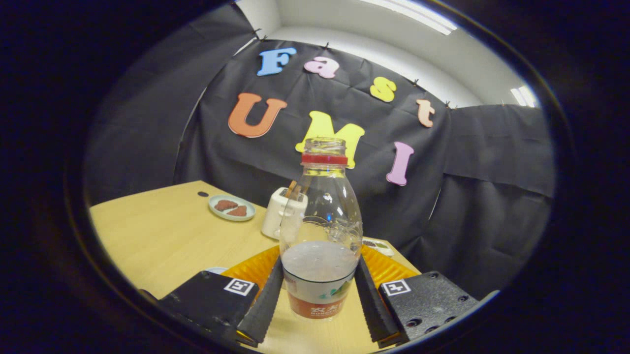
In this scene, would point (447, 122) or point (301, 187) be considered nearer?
point (301, 187)

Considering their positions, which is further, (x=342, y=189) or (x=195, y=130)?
(x=195, y=130)

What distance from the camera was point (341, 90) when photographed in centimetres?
85.8

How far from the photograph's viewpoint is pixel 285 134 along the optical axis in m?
0.827

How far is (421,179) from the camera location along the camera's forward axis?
3.144ft

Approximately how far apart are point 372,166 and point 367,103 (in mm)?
469

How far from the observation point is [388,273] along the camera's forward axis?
0.273ft

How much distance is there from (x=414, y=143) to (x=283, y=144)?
2.754 ft

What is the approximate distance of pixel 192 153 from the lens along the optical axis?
2.430ft

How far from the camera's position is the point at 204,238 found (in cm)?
34.9

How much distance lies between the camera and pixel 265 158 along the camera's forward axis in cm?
81.6

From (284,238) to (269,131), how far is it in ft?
2.749

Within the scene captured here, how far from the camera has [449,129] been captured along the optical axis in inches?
37.85

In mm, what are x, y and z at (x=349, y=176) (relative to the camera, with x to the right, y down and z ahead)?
(163, -42, 884)

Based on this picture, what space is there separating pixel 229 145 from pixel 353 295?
0.952m

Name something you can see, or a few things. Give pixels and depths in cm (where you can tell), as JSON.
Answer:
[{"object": "light wooden table", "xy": [162, 231]}, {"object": "uncapped bottle", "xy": [320, 231], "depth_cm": 9.2}, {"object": "white toaster", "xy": [278, 214]}, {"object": "white wall", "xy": [403, 54]}]

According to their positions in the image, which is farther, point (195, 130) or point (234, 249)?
point (195, 130)

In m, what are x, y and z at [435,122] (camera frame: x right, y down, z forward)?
(0.925, -0.552, 0.959)
